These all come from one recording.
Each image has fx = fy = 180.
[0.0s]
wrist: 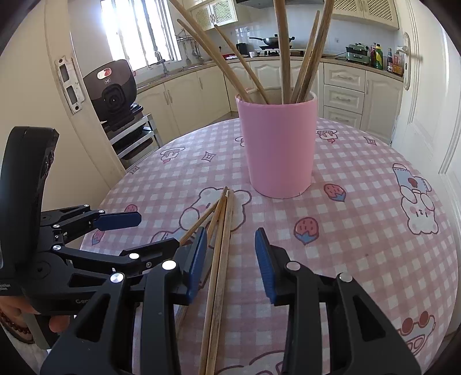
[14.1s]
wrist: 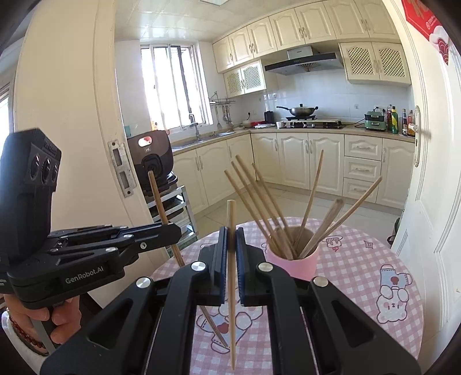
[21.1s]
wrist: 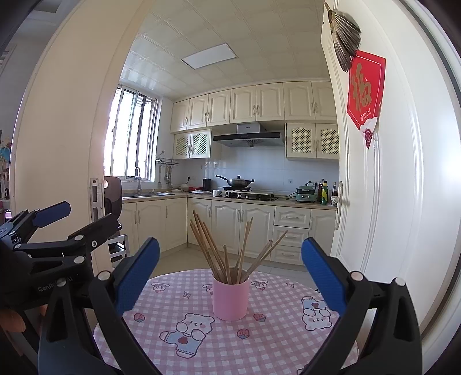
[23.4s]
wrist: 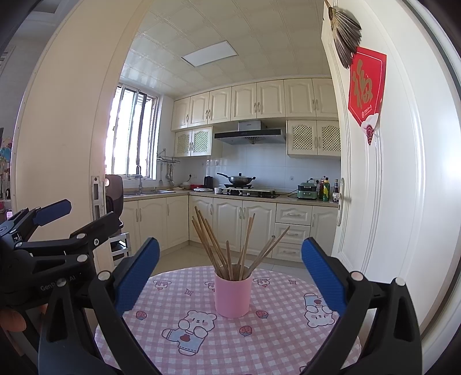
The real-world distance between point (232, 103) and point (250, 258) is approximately 79.3 inches.
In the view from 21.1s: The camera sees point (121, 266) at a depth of 2.8 inches.
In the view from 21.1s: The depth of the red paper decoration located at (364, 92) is 16.6 inches.
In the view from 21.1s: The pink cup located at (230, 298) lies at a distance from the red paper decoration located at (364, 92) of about 29.2 inches.
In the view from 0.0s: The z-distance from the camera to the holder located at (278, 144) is 6.0 inches.
